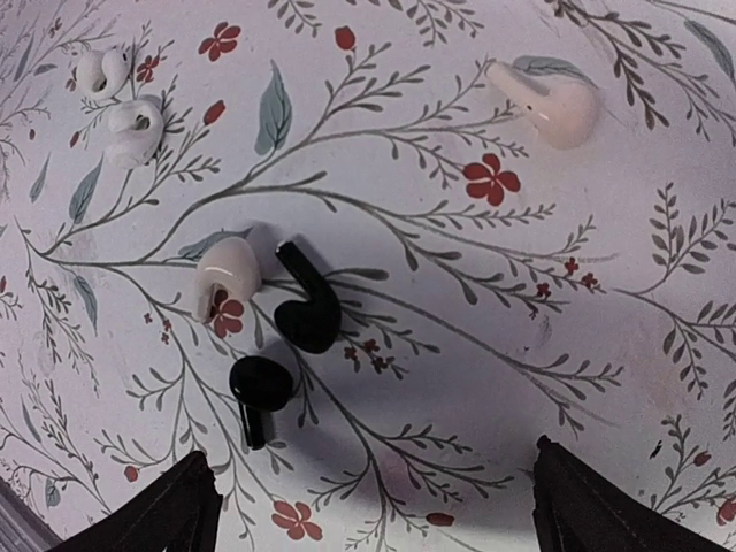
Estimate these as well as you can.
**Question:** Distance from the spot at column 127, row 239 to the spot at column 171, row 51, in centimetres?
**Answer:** 7.5

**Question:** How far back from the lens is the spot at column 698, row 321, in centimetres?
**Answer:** 8.4

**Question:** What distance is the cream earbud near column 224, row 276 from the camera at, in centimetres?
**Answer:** 10.2

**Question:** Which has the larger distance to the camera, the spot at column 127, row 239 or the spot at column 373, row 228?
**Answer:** spot at column 127, row 239

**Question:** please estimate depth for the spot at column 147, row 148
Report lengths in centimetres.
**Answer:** 11.6

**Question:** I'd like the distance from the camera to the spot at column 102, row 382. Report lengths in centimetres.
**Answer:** 13.2

